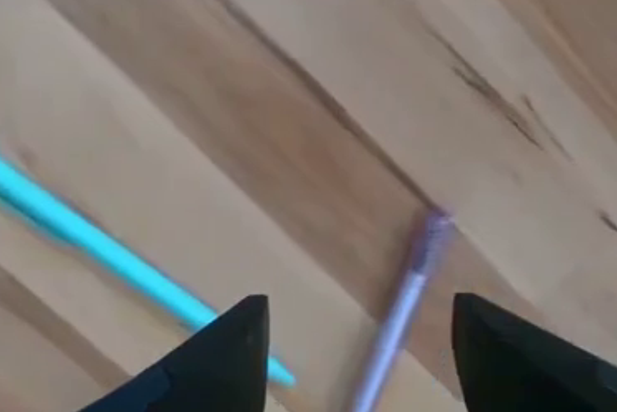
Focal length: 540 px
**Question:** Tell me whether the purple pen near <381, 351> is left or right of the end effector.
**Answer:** Right

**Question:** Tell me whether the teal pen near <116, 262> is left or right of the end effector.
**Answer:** Left

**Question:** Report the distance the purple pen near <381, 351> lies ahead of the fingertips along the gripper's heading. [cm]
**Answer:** 7.4 cm

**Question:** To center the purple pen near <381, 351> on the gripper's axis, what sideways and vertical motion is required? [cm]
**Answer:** Right 1.4 cm and down 5.8 cm

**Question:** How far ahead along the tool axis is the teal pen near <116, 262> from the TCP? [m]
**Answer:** 0.080 m

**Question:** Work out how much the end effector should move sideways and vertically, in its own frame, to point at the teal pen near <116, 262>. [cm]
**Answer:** Left 8.3 cm and down 2.5 cm

